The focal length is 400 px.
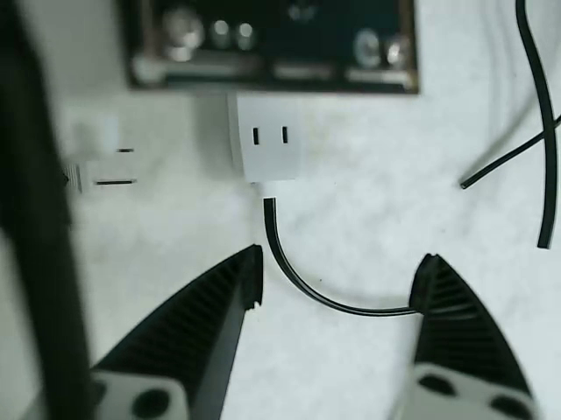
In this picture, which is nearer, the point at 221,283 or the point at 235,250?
the point at 221,283

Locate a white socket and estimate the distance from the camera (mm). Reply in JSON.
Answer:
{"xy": [266, 141], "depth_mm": 161}

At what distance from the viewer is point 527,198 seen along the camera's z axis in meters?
0.215

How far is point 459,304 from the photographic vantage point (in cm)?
10.3

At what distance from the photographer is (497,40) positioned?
20.7cm

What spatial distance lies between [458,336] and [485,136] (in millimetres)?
149

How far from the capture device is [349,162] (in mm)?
192

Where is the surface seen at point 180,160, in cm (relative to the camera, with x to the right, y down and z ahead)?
(-4.2, -2.0, 17.4)

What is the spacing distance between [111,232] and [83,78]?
0.065 metres

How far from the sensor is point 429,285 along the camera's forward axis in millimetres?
111

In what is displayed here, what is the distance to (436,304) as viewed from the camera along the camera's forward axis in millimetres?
103

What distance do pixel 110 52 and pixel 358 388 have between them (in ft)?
0.630

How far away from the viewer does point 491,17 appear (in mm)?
206

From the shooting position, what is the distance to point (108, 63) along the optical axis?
0.545 feet

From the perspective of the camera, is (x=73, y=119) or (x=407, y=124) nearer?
(x=73, y=119)

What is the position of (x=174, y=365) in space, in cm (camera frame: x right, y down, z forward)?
(-2.1, 3.4, 8.5)

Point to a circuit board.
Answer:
(271, 43)

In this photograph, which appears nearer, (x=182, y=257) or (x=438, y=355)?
(x=438, y=355)

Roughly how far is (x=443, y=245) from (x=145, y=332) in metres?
0.162
